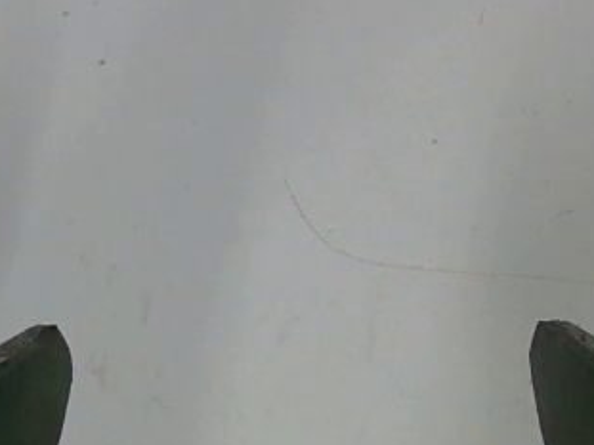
Of the point at (149, 339) and the point at (54, 354), the camera is closer to the point at (54, 354).
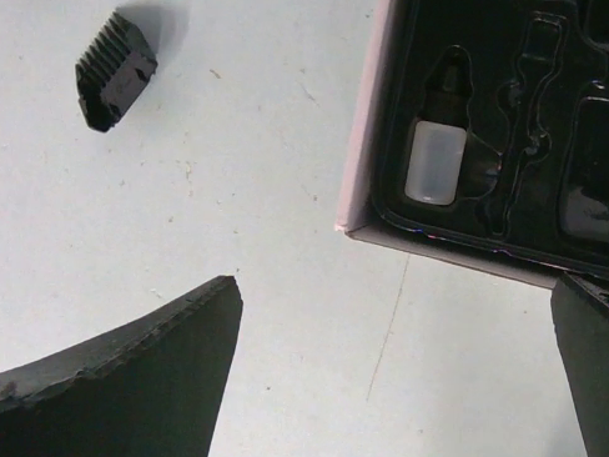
Of the point at (204, 294) and the point at (358, 363), the camera is closer to the point at (204, 294).
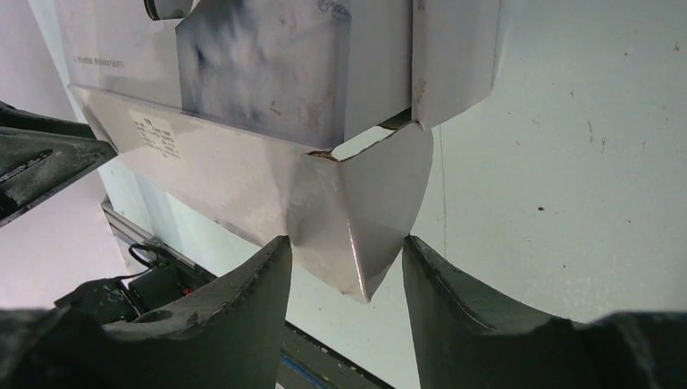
Of the point at (416, 126) and the point at (648, 270), the camera is closer to the point at (416, 126).
